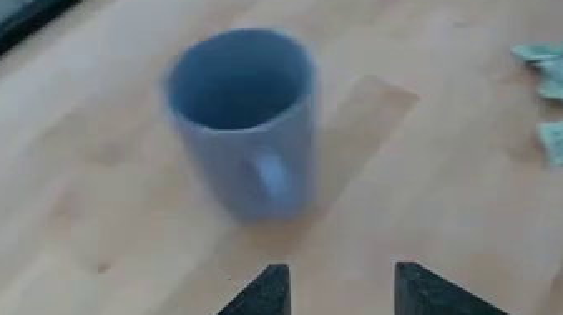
> I'm wondering whether the mug is less wide than 100 millimetres. Yes or no?
yes
> Give the true size of the mug along its longest axis. (in mm)
Probably 118 millimetres.
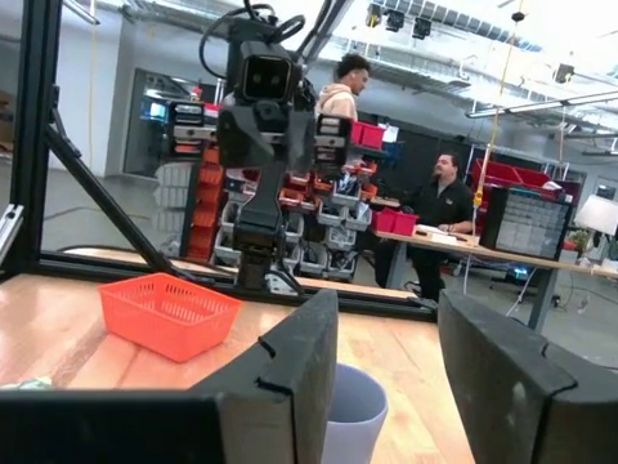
> I'm wondering whether the orange bin seen at [193, 308] is less wide than 290 millimetres. Yes or no?
yes
